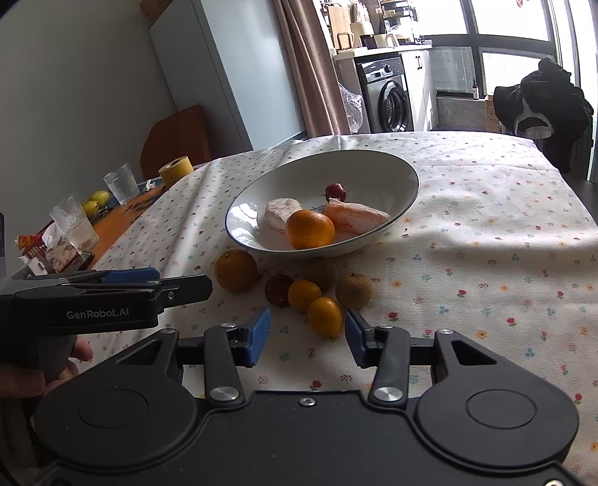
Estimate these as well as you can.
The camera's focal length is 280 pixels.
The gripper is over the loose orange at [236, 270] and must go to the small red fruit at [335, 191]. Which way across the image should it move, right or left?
right
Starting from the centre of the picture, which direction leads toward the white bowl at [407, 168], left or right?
right
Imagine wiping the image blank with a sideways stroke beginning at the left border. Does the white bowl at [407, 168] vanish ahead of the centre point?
no
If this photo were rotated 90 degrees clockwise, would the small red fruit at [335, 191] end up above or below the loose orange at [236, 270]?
below
